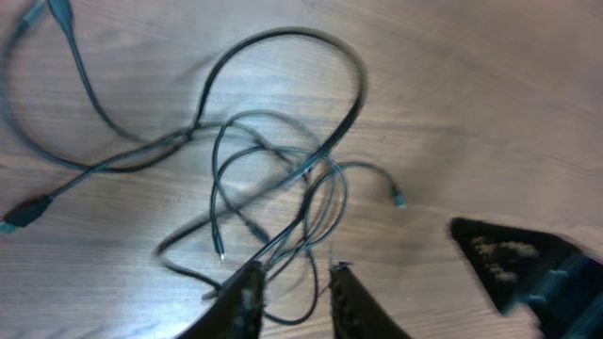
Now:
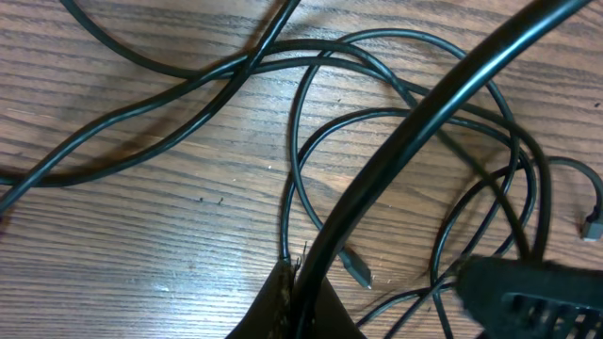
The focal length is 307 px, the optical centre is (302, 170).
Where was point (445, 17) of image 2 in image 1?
[287, 101]
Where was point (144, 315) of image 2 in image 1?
[137, 268]
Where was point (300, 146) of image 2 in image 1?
[218, 168]
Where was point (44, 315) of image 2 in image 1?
[81, 269]
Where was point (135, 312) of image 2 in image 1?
[131, 266]
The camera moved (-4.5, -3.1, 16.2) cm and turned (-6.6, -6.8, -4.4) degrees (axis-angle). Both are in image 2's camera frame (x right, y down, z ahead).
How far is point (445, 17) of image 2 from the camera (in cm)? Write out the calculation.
Same point in image 1: (287, 101)
Lens distortion: small
With the camera's turn undone = (287, 101) rotated by (6.6, 6.8, 4.4) degrees = (331, 63)
Shift in x = 331 - 445 = -114 px
Pixels from centre = 331 - 302 = 29 px
Depth = (focal length · move right - pixels from centre · move ahead) / shift = (307 · (-4.5) - 29 · 16.2) / (-114) = (-1381.5 - 469.8) / (-114) = -1851.3 / (-114) = 16.2 cm
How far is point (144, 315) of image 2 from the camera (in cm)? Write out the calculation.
Same point in image 1: (137, 268)
Lens distortion: small
With the camera's turn undone = (137, 268) rotated by (6.6, 6.8, 4.4) degrees = (180, 216)
Shift in y = 216 - 315 = -99 px
Pixels from centre = 216 - 170 = 46 px
Depth = (focal length · move down - pixels from centre · move ahead) / shift = (307 · (-3.1) - 46 · 16.2) / (-99) = (-951.7 - 745.2) / (-99) = -1696.9 / (-99) = 17.1 cm
